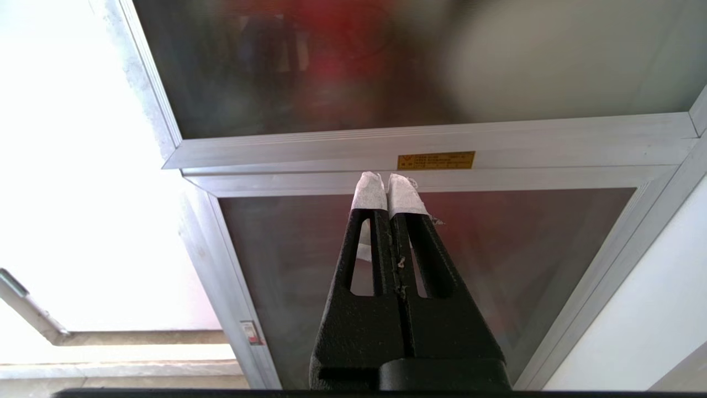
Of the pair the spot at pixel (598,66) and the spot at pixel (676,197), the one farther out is the spot at pixel (676,197).
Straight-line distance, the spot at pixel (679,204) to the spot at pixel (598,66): 10.0 inches.
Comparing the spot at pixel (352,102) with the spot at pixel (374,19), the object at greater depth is the spot at pixel (352,102).
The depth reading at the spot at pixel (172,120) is 15.4 inches.
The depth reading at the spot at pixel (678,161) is 16.6 inches.
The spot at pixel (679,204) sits 18.3 inches from the camera.
